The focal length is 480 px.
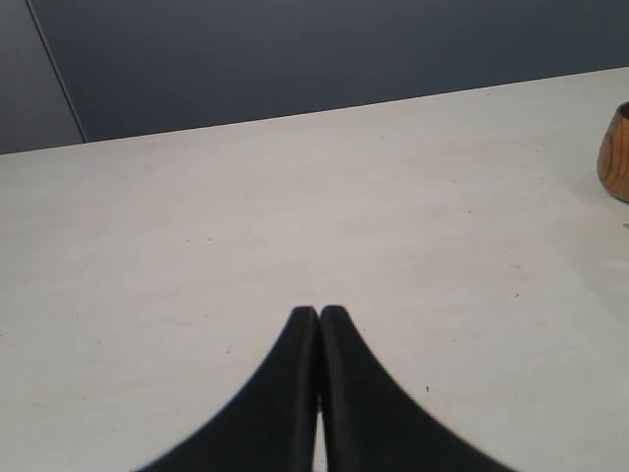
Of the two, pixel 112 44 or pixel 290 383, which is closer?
pixel 290 383

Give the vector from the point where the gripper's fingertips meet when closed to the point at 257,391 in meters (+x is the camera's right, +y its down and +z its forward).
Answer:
(-0.011, -0.003, -0.041)

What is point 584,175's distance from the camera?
0.500m

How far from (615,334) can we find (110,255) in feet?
1.369

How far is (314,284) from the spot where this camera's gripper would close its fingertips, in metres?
0.279

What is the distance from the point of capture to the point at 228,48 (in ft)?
2.928

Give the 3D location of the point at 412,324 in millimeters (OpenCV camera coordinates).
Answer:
(72, 81, 353)

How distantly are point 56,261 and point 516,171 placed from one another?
470 mm

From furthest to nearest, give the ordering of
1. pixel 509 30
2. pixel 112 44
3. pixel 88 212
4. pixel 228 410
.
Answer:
pixel 509 30 > pixel 112 44 > pixel 88 212 > pixel 228 410

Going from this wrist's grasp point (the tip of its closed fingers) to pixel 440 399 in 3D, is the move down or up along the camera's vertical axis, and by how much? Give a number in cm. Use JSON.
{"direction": "down", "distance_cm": 8.3}

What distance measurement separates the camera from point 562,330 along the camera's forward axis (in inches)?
13.25

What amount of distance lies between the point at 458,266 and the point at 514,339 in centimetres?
8.1

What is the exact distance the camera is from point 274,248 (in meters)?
0.444

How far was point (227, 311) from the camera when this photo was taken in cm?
38.2

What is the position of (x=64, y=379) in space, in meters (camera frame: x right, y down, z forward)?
(-0.173, 0.115, 0.341)

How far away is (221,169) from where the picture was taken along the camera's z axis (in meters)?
0.585

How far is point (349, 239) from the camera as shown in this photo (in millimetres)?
445

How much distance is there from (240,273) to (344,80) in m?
0.628

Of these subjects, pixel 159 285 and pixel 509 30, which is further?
pixel 509 30

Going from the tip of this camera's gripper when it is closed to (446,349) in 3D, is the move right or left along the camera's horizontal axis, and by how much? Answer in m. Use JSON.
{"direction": "right", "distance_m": 0.090}

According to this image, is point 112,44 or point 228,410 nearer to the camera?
point 228,410

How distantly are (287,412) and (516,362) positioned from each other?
290 mm

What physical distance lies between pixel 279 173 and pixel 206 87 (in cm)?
44.6

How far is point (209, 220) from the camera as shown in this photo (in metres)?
0.493

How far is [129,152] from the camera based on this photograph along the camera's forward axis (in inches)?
25.44

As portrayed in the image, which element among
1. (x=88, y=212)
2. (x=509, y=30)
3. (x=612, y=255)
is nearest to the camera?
(x=612, y=255)

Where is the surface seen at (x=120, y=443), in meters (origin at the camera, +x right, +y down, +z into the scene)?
(-0.116, 0.139, 0.296)
